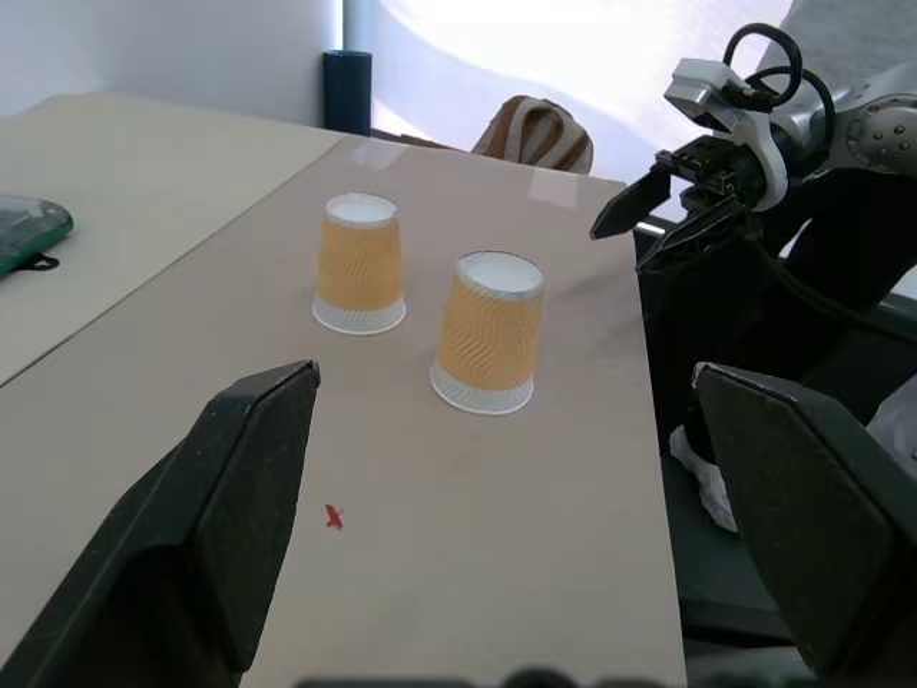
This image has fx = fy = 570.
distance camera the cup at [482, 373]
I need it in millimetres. That's 343 mm.
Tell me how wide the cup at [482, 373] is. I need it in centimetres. I'd put it at 5.8 cm.
